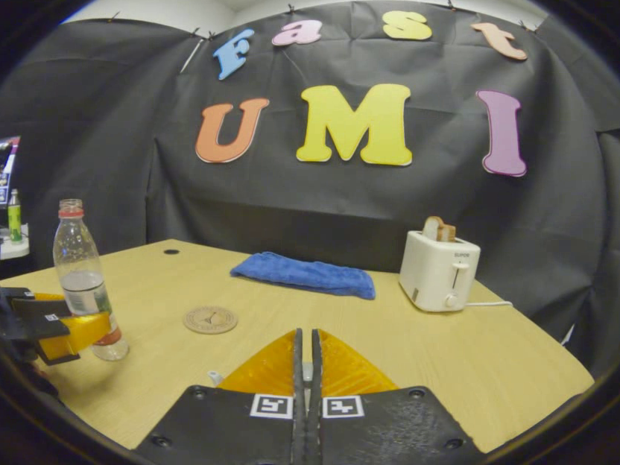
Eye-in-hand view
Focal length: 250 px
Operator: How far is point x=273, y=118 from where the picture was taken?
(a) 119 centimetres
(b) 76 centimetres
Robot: b
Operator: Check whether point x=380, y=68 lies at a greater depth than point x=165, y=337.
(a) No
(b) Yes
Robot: b
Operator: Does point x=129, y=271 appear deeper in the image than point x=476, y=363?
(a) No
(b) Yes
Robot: b
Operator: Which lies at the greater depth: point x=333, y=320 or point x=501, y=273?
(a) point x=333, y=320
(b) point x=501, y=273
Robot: b
